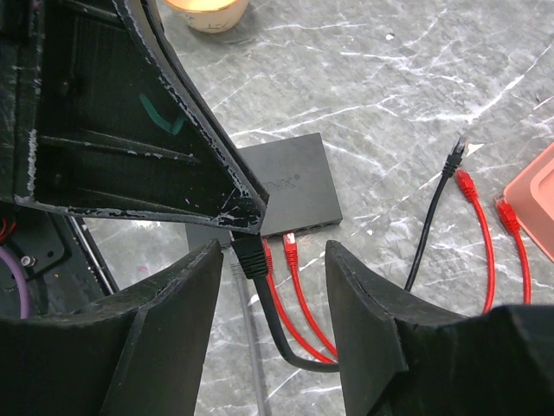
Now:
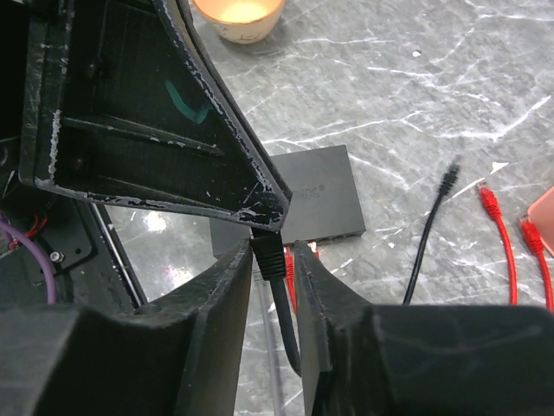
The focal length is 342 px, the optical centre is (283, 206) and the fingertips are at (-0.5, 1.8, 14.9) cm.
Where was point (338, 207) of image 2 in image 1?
[314, 196]
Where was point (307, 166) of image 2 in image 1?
[282, 156]
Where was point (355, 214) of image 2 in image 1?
[331, 202]
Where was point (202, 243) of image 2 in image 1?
[179, 239]
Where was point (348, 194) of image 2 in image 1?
[324, 183]
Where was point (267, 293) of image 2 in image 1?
[247, 287]
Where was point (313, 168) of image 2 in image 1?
[288, 158]
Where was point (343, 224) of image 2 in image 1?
[320, 214]
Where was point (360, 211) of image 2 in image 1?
[337, 199]
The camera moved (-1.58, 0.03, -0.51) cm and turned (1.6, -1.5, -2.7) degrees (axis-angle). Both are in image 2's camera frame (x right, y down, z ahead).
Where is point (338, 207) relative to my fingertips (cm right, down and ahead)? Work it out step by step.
Match in image 1: (314, 196)
Lens distortion: small
Corrected for the turn = (314, 196) rotated by (-1.6, 1.5, 2.7) degrees = (323, 207)
Disparity in x = 323 − 338 = -15 px
Pixels from centre = 323 − 283 = 40 px
Depth = (focal length × move right − pixels from centre × move ahead) / disparity = (342 × (-1.58) − 40 × (-0.51)) / (-15) = (-540.36 − (-20.4)) / (-15) = -519.96 / (-15) = 34.7 cm
Right of the camera = (x − centre x) × depth / focal length = (338 − 283) × 34.7 / 342 = 5.6 cm
Down from the camera = (y − centre y) × depth / focal length = (207 − 206) × 34.7 / 342 = 0.1 cm
Offset = (right, down, depth) − fingertips = (5.6, 0.1, 34.7) − (-0.5, 1.8, 14.9) = (6.1, -1.7, 19.8) cm
If I closed now, would that point be between the fingertips? no
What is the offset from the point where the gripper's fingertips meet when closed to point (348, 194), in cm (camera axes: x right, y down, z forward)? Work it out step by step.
Match in image 1: (324, 183)
Lens distortion: small
Corrected for the turn = (324, 183) rotated by (-1.6, 1.5, 2.7) degrees = (334, 195)
Disparity in x = 334 − 348 = -14 px
Pixels from centre = 334 − 283 = 51 px
Depth = (focal length × move right − pixels from centre × move ahead) / disparity = (342 × (-1.58) − 51 × (-0.51)) / (-14) = (-540.36 − (-26.01)) / (-14) = -514.35 / (-14) = 36.7 cm
Right of the camera = (x − centre x) × depth / focal length = (348 − 283) × 36.7 / 342 = 7.0 cm
Down from the camera = (y − centre y) × depth / focal length = (194 − 206) × 36.7 / 342 = -1.3 cm
Offset = (right, down, depth) − fingertips = (7.0, -1.3, 36.7) − (-0.5, 1.8, 14.9) = (7.5, -3.1, 21.8) cm
If I closed now, would that point be between the fingertips? no
